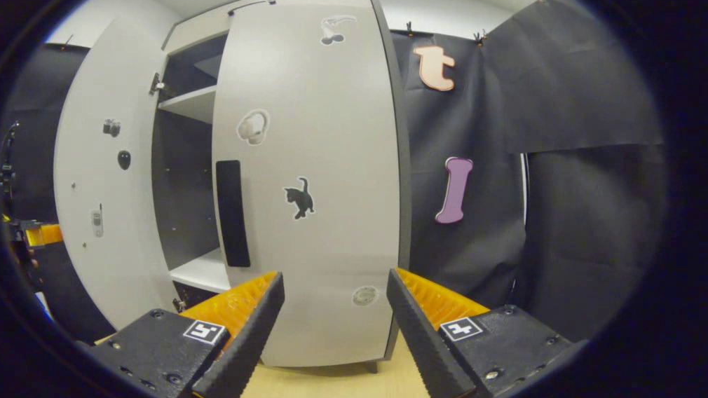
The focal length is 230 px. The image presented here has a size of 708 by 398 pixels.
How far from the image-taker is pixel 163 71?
0.326 m

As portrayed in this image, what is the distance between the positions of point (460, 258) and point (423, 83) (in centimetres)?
90.6

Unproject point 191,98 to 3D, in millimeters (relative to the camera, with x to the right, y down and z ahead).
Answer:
(-357, -250, 353)

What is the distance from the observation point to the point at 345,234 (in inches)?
12.56

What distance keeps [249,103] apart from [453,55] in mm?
1070

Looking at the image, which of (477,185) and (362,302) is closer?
(362,302)

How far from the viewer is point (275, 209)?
1.020 ft

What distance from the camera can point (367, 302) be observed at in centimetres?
33.4

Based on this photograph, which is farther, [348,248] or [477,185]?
[477,185]

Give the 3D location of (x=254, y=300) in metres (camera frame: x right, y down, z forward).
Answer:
(-0.055, 0.068, 0.109)

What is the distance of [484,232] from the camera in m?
0.906

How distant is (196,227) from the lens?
0.564 metres

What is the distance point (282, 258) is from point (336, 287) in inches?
3.87

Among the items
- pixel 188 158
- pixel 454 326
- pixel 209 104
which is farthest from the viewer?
pixel 188 158

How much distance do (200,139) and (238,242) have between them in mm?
482

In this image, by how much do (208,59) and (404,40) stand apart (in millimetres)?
910

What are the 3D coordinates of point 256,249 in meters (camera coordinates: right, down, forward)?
(-0.149, 0.092, 0.317)

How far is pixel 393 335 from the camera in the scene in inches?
13.89

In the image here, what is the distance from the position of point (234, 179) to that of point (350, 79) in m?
0.243

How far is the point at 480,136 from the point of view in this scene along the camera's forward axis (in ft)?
2.868

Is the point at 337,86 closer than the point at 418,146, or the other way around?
the point at 337,86

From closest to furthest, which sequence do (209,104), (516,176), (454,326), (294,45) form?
(454,326)
(294,45)
(209,104)
(516,176)

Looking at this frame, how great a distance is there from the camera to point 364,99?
298 millimetres
